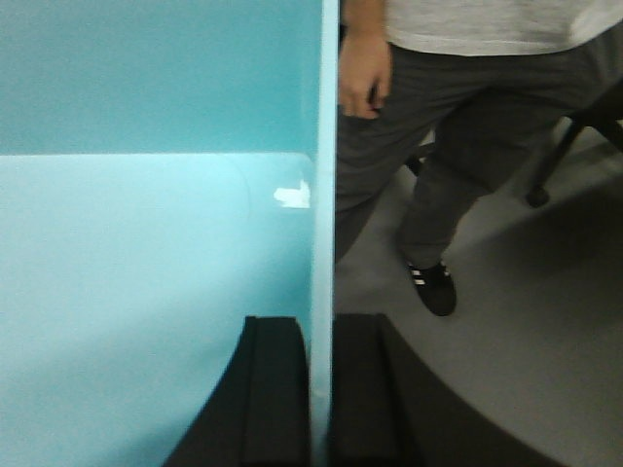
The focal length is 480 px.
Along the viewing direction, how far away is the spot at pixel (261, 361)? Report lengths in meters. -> 0.095 meters
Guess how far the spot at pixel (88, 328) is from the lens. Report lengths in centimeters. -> 22.6 centimeters
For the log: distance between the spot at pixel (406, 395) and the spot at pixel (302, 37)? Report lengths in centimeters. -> 17.6 centimeters
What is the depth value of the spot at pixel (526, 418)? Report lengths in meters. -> 1.126 meters
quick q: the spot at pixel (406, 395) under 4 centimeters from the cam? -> no
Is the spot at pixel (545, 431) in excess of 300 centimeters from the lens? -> no
